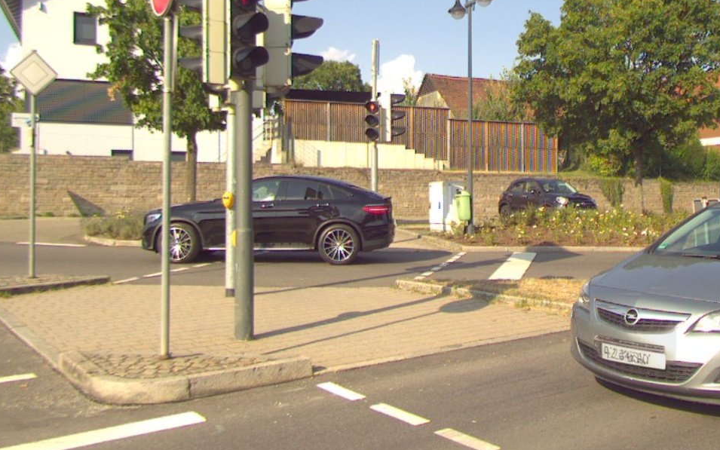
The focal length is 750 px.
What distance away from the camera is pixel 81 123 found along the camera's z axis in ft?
111

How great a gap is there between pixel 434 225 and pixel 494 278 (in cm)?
1007

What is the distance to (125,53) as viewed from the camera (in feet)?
61.9

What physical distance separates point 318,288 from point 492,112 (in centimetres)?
3136

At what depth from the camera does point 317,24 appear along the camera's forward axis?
7405 mm

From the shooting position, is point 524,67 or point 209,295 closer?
point 209,295

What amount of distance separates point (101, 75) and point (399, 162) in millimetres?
18170

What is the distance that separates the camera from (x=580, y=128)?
22217 millimetres

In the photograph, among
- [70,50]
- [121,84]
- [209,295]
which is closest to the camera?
[209,295]

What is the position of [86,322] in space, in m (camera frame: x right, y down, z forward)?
(-2.77, 0.96, 8.16)

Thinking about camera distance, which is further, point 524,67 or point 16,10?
point 16,10

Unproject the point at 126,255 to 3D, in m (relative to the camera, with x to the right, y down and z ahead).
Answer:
(-4.35, 0.54, 14.85)

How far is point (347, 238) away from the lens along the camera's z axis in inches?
541

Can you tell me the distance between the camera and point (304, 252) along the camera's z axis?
15561 mm

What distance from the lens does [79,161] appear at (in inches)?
1158

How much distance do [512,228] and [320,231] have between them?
23.9ft

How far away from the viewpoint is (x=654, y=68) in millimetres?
18959

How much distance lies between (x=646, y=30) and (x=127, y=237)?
44.8ft

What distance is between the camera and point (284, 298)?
9.48 meters

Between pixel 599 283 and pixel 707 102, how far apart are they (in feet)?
52.2

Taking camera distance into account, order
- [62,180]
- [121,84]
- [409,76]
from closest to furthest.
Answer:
1. [121,84]
2. [62,180]
3. [409,76]

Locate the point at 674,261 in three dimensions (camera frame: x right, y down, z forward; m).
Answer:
(2.33, 0.27, 5.34)

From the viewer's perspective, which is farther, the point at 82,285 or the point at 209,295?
the point at 82,285
